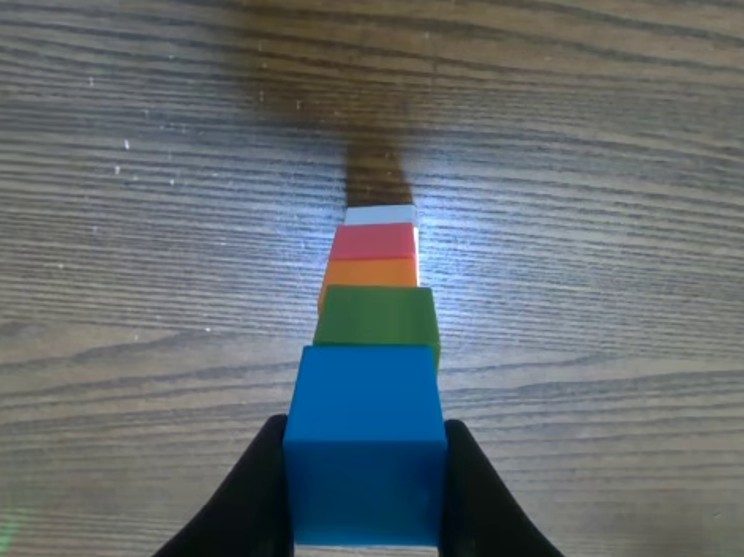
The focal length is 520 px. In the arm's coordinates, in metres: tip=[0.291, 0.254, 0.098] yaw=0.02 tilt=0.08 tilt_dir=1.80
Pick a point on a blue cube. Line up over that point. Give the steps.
Blue cube: at (365, 418)
Going straight down, the gripper lands at: (371, 447)
Error right in the image: about -0.001 m
Error up in the image: about 0.014 m
Image right, in the arm's axes = (cos(yaw), sin(yaw)) = (cos(0.02), sin(0.02)) = (1.000, 0.020)
Image up, in the arm's axes = (-sin(yaw), cos(yaw)) = (-0.020, 1.000)
Move = error right * image right + error up * image up = -0.001 * (1.000, 0.020) + 0.014 * (-0.020, 1.000) = (-0.001, 0.014) m
Goal = tip + move = (0.291, 0.254) + (-0.001, 0.014) = (0.290, 0.268) m
Distance to move = sqrt((-0.001)^2 + 0.014^2) = 0.014 m
Lined up before the move (within 0.02 m)? 0.014 < 0.02, so yes
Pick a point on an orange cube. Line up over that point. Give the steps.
Orange cube: at (372, 272)
Going straight down, the gripper lands at: (371, 447)
Error right in the image: about -0.002 m
Error up in the image: about 0.016 m
Image right, in the arm's axes = (cos(yaw), sin(yaw)) = (cos(0.02), sin(0.02)) = (1.000, 0.020)
Image up, in the arm's axes = (-sin(yaw), cos(yaw)) = (-0.020, 1.000)
Move = error right * image right + error up * image up = -0.002 * (1.000, 0.020) + 0.016 * (-0.020, 1.000) = (-0.002, 0.016) m
Goal = tip + move = (0.291, 0.254) + (-0.002, 0.016) = (0.289, 0.270) m
Distance to move = sqrt((-0.002)^2 + 0.016^2) = 0.016 m
Lined up before the move (within 0.02 m)? 0.016 < 0.02, so yes
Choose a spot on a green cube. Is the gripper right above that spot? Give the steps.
Green cube: at (376, 322)
Going straight down, the gripper lands at: (371, 447)
Error right in the image: about 0.000 m
Error up in the image: about 0.016 m
Image right, in the arm's axes = (cos(yaw), sin(yaw)) = (cos(0.02), sin(0.02)) = (1.000, 0.020)
Image up, in the arm's axes = (-sin(yaw), cos(yaw)) = (-0.020, 1.000)
Move = error right * image right + error up * image up = 0.000 * (1.000, 0.020) + 0.016 * (-0.020, 1.000) = (0.000, 0.016) m
Goal = tip + move = (0.291, 0.254) + (0.000, 0.016) = (0.291, 0.270) m
Distance to move = sqrt(0.000^2 + 0.016^2) = 0.016 m
Lined up (within 0.02 m)? 0.016 < 0.02, so yes
